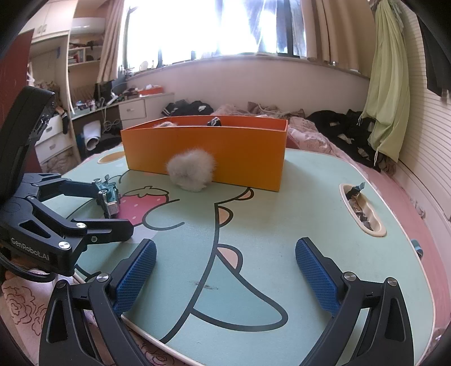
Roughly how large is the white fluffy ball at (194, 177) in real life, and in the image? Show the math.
Physical size ≈ 4.7 cm
Endpoints: (186, 152), (199, 191)
Apparent size = sqrt((199 - 186)^2 + (191 - 152)^2) = 41 px
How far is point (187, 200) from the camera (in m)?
0.188
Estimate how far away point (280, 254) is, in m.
0.122
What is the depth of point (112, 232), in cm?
11.4
